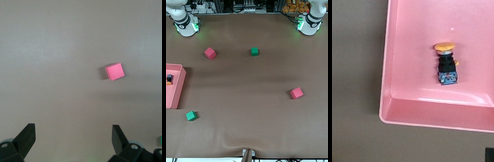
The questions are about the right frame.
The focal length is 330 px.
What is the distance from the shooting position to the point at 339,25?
0.635 m

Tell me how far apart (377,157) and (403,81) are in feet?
0.574

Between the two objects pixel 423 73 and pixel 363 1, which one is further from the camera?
pixel 423 73

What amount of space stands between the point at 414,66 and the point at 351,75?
12.9 cm

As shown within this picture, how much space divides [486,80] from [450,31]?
0.123 m

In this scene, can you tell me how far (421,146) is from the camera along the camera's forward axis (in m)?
0.707

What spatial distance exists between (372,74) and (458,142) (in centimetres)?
22.8

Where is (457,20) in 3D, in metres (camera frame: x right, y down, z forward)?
(0.086, -0.118, 0.628)

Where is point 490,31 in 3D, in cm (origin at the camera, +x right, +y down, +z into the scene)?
(15.1, -9.7, 63.2)

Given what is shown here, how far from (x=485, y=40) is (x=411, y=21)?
149mm

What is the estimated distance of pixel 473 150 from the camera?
2.322 ft

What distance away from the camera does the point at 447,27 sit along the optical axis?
633 mm

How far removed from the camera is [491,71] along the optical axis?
0.656 meters

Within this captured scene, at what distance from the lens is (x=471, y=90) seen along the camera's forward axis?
0.670 meters

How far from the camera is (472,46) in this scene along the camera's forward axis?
2.106ft

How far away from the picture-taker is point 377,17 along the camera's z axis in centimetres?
62.9

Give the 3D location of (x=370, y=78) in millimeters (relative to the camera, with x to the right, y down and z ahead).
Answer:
(-86, -6, 666)

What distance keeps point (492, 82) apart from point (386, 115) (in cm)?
22.5

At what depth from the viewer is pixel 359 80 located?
66.8cm
